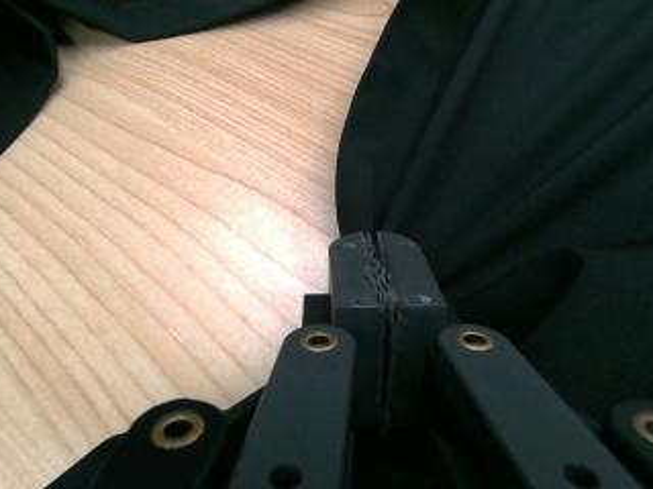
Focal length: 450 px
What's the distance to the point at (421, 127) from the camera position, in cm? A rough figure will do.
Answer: approx. 14cm
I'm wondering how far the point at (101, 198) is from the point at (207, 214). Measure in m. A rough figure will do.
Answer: approx. 0.04m
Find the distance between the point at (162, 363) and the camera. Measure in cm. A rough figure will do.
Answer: approx. 12cm
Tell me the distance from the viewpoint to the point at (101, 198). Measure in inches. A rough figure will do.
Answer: approx. 6in
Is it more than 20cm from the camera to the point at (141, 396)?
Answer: no
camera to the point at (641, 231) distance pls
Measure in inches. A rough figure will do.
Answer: approx. 4in
